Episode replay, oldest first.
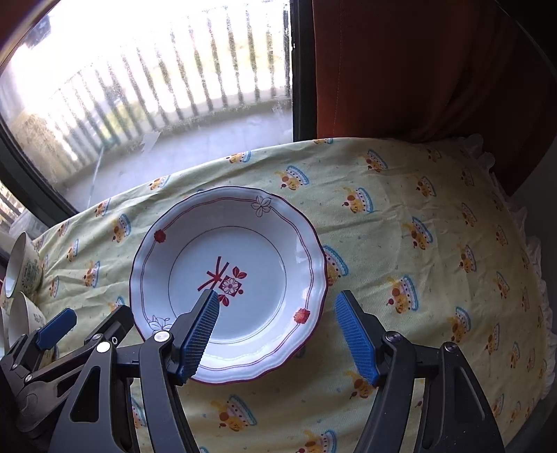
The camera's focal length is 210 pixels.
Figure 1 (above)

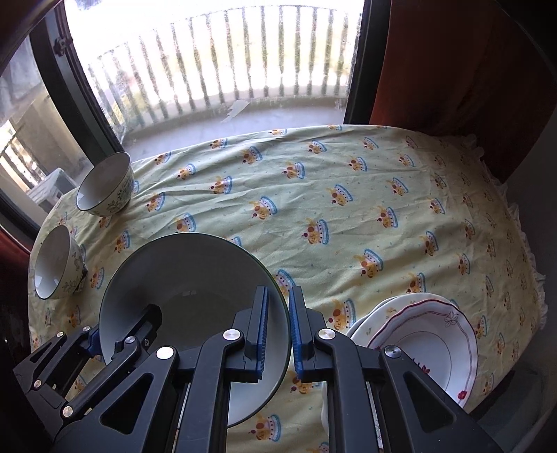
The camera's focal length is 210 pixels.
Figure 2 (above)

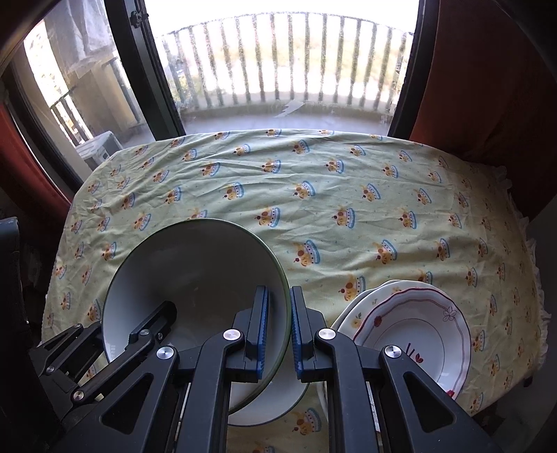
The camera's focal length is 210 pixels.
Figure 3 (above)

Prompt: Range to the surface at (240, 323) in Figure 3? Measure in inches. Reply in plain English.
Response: I'd estimate 3.6 in.

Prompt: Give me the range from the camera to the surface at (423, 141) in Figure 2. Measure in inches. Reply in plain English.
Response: 14.9 in or so.

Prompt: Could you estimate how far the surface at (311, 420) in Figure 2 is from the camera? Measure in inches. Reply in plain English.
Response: 6.8 in from the camera.

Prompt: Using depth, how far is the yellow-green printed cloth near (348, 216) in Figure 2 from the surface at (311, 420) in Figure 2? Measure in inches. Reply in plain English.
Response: The distance is about 10.7 in.

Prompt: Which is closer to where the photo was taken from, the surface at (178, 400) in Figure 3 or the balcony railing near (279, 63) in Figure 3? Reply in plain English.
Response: The nearer one is the surface at (178, 400) in Figure 3.

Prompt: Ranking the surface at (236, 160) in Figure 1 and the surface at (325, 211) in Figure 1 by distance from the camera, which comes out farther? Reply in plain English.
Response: The surface at (236, 160) in Figure 1, I'd say.

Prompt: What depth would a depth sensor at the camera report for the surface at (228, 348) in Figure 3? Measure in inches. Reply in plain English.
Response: Estimated at 2.8 in.

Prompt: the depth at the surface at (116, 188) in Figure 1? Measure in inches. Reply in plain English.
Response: The camera is 49.8 in from the surface at (116, 188) in Figure 1.

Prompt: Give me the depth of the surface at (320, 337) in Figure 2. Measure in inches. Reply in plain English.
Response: I'd estimate 3.1 in.

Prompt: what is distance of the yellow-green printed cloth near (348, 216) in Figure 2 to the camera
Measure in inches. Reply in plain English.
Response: I'd estimate 11.5 in.

